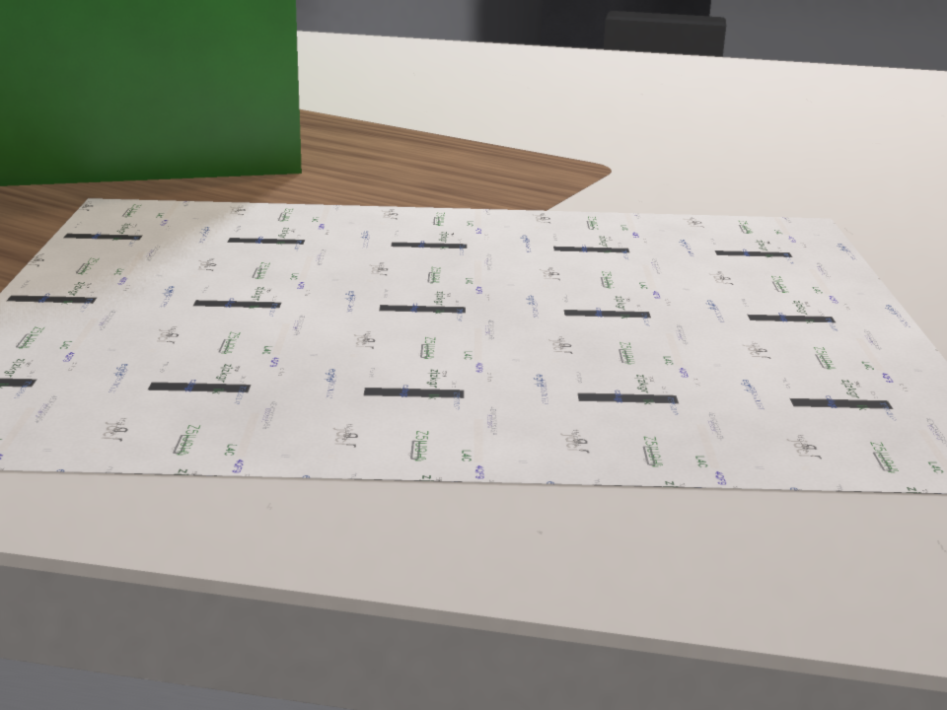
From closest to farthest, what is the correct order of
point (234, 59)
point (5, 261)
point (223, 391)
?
point (223, 391) < point (5, 261) < point (234, 59)

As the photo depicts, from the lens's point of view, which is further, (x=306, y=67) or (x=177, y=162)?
(x=306, y=67)

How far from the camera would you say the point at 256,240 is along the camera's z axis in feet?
1.473

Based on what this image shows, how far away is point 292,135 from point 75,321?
0.555 feet

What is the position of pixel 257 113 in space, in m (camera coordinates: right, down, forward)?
(-0.090, -0.101, 0.511)

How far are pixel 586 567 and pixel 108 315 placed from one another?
191 millimetres

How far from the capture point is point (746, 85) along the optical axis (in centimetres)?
70.8

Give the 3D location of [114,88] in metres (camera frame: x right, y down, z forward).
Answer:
(-0.145, -0.108, 0.493)

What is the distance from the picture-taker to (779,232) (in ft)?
1.552

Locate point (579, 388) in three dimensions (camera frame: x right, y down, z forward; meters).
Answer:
(0.030, 0.009, 0.346)

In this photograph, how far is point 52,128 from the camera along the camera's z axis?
0.494 metres

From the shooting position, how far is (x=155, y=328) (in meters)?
0.375

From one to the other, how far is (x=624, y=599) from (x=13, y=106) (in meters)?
0.349

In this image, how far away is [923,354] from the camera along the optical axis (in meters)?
0.373

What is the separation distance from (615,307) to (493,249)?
6.4 cm

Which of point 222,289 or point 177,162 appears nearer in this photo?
point 222,289

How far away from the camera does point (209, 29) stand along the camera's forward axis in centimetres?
49.2

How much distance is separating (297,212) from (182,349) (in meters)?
0.130

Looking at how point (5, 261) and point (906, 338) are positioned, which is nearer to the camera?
point (906, 338)

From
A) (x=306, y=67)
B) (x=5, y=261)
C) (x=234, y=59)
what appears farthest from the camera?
(x=306, y=67)

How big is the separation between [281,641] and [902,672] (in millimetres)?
127

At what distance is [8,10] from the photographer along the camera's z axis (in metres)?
0.472

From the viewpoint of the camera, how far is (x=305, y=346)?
366 millimetres
